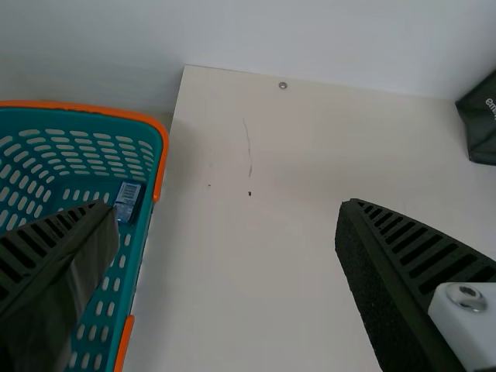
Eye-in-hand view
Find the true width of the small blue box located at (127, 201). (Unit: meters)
0.038
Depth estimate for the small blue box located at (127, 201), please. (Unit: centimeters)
52.8
